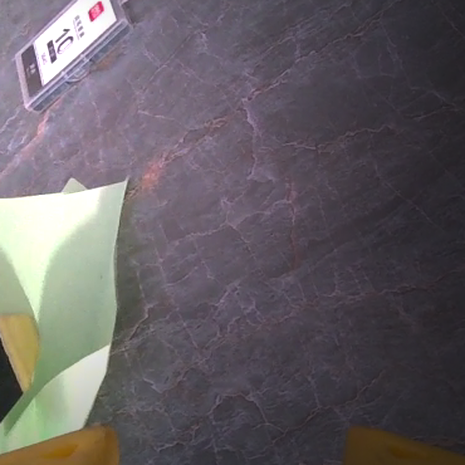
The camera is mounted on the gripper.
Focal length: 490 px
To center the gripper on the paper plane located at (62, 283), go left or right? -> Left
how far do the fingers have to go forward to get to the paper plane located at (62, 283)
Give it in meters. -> Approx. 0.168 meters
